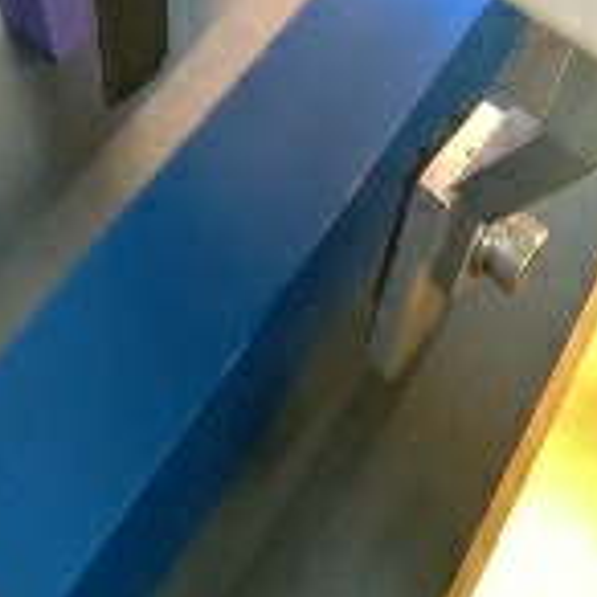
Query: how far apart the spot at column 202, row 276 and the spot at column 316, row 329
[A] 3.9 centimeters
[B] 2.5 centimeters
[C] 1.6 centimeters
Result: A
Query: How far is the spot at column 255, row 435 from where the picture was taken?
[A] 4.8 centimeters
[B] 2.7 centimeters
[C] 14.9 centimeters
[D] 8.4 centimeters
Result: C
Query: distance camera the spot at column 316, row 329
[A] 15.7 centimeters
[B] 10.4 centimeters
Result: A
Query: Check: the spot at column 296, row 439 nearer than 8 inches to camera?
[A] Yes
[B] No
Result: A
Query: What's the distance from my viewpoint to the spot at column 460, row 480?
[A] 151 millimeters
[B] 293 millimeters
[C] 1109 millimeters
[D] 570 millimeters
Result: A
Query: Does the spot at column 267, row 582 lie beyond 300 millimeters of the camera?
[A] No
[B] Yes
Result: A
